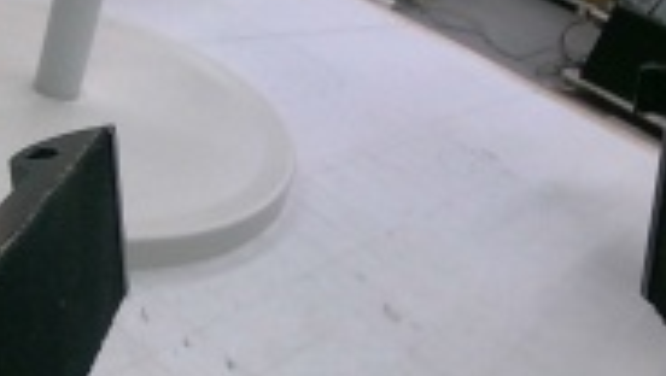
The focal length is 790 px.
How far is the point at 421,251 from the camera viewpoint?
13.31 inches

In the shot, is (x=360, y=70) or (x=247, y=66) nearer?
(x=247, y=66)

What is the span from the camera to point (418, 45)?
637mm

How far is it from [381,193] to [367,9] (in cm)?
35.3

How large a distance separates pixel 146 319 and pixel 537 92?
1.547 feet

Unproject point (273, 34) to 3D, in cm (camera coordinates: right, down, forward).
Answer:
(-4.1, -10.4, 52.8)

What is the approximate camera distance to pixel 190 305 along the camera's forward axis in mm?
254

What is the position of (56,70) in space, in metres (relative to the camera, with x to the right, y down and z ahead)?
(-0.112, -0.048, 0.312)

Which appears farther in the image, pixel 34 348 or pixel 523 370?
pixel 523 370

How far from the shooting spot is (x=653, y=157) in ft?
1.95

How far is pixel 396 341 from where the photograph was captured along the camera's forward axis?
27.7cm

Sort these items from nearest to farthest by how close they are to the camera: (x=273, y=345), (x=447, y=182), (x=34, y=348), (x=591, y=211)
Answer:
(x=34, y=348) < (x=273, y=345) < (x=447, y=182) < (x=591, y=211)

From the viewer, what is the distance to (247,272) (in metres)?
0.28

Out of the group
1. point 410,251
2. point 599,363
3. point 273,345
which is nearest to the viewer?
point 273,345

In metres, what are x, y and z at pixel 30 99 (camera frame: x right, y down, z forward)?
(-0.121, -0.035, 0.309)

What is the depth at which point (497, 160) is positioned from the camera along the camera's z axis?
0.47 metres

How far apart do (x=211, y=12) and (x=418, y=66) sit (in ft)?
0.52

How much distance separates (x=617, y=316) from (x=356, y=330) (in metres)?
0.14

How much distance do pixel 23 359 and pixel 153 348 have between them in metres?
0.16

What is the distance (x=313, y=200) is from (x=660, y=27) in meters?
2.94

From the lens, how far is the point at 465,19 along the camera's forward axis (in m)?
3.51

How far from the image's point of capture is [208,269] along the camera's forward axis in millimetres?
274

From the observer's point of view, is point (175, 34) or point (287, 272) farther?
point (175, 34)
